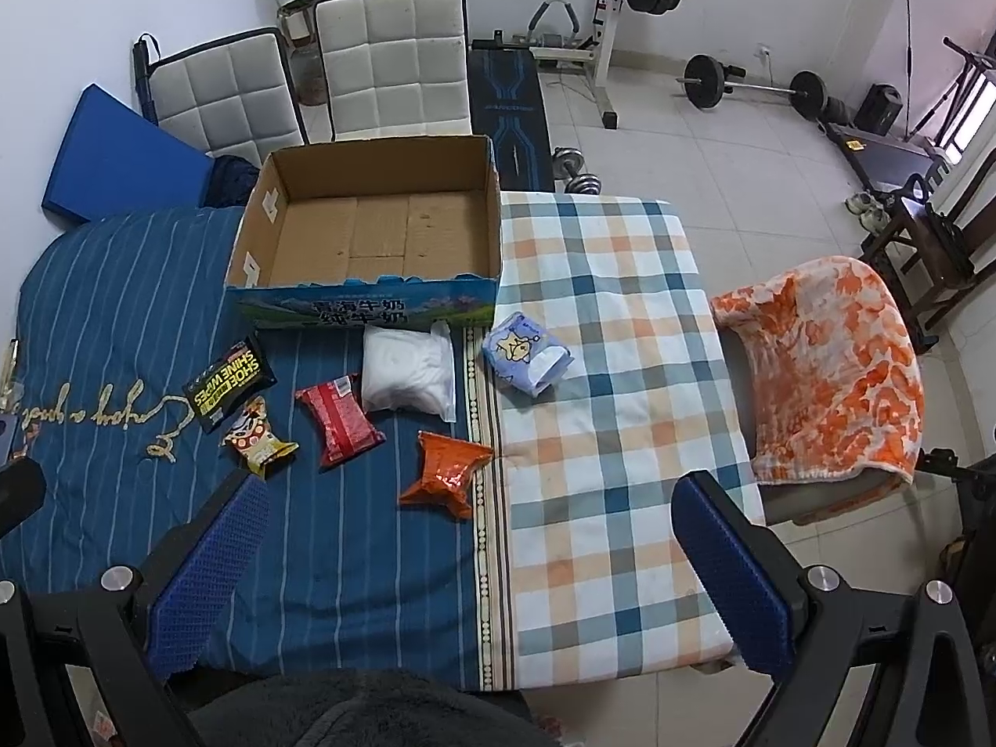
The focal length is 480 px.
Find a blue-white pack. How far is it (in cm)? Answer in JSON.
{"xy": [525, 351], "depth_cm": 56.8}
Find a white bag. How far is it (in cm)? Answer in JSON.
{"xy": [408, 379], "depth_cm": 53.9}
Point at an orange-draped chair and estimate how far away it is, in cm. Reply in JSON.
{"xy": [827, 359], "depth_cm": 60.2}
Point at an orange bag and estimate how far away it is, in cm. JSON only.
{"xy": [447, 473], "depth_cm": 49.7}
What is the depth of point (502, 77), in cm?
179.2
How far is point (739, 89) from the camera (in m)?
2.227
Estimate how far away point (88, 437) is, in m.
0.531
